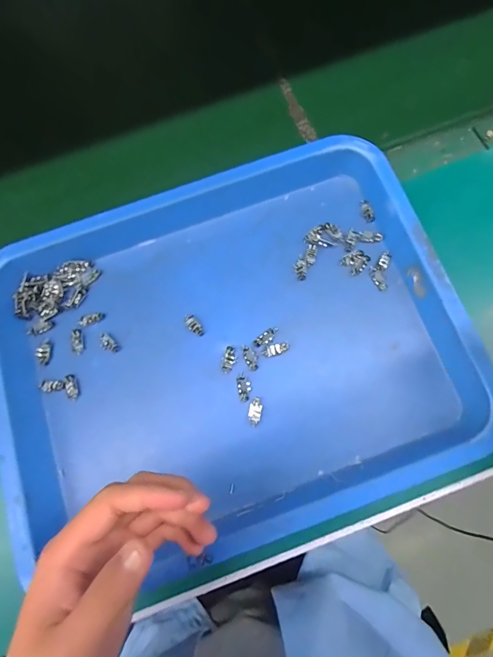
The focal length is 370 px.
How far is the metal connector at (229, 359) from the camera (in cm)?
36.4
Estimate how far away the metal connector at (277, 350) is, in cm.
36.5
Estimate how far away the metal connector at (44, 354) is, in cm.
37.7
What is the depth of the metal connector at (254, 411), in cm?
35.3
